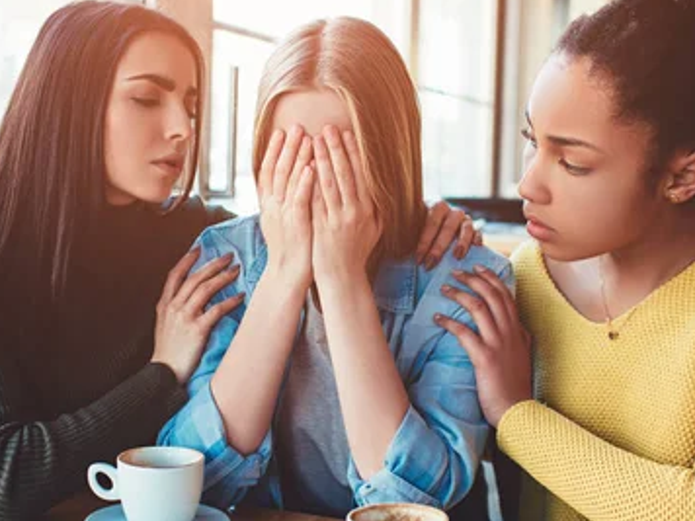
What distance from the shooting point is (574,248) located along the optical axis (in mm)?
1174

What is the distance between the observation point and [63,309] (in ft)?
4.15

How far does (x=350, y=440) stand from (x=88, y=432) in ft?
0.90

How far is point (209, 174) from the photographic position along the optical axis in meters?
2.12

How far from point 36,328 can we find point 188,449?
0.30m

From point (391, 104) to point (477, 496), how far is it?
19.7 inches

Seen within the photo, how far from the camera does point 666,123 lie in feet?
3.76

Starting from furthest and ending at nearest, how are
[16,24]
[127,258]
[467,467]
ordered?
[16,24], [127,258], [467,467]

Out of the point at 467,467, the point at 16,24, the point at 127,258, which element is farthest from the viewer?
the point at 16,24

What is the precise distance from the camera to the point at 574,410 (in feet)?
3.99

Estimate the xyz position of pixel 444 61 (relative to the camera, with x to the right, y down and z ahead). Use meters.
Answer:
(0.32, -0.65, 3.38)

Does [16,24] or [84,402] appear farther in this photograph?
[16,24]

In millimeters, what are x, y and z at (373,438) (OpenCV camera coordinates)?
(28, 188, 1093)

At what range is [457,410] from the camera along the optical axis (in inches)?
45.5

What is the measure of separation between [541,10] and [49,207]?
10.3ft

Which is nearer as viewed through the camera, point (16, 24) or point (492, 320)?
point (492, 320)

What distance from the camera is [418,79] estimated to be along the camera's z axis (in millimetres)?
3101

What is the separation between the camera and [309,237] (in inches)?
46.5

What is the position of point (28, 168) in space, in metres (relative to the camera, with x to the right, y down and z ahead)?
(-0.38, -0.11, 1.24)

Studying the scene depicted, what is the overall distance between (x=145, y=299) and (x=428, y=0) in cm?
211

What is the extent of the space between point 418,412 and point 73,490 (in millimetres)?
382

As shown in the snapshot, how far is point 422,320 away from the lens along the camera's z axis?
4.02ft
